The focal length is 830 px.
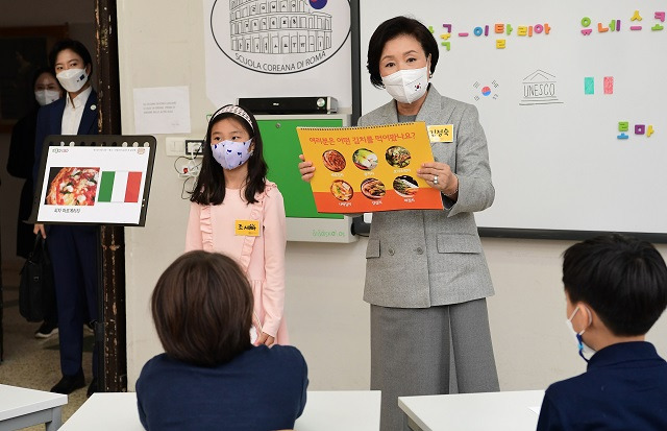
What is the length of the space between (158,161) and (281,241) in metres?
1.43

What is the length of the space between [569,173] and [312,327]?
1459 millimetres

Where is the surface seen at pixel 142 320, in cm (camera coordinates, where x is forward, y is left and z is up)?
(439, 101, -56)

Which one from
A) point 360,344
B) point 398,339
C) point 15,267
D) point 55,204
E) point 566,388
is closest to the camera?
point 566,388

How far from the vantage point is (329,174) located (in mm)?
2699

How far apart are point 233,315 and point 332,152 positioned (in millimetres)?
1074

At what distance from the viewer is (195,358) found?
168cm

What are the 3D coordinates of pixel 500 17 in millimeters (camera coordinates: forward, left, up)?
(3623, -732, 867)

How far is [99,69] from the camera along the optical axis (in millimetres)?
4324

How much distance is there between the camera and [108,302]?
14.5ft

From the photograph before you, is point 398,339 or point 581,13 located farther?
point 581,13

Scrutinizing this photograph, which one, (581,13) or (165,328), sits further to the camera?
(581,13)

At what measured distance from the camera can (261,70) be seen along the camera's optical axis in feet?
13.3

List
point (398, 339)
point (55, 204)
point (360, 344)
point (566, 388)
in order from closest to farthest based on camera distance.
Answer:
point (566, 388) → point (398, 339) → point (55, 204) → point (360, 344)

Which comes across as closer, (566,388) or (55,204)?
(566,388)

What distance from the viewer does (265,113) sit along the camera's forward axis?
3984 mm

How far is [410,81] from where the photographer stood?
266cm

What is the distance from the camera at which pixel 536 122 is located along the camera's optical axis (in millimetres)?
3615

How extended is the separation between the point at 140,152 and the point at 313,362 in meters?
1.44

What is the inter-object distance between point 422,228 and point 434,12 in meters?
1.42

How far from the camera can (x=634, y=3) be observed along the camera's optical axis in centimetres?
341

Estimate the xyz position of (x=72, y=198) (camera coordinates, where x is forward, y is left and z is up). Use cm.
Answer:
(338, 106, 7)

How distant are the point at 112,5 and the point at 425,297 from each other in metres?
2.57
